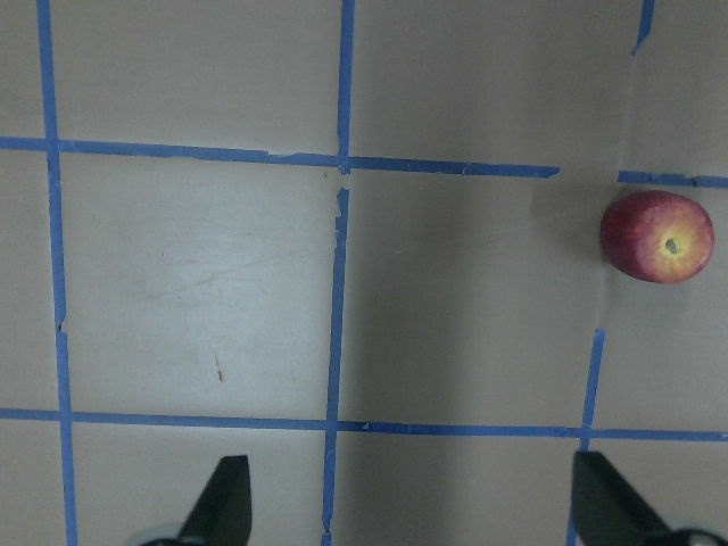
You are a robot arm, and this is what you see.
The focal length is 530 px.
| measured depth of point (x=131, y=319) | 0.46 meters |
| point (x=308, y=428) depth (from camera) | 0.49 meters |
| depth reading for point (x=118, y=216) | 0.44 meters |
| sensor-to-point (x=499, y=164) distance | 0.45 meters |
| dist point (x=308, y=428) to point (x=499, y=164) | 0.29 meters |
| point (x=522, y=514) depth (from camera) | 0.51 meters |
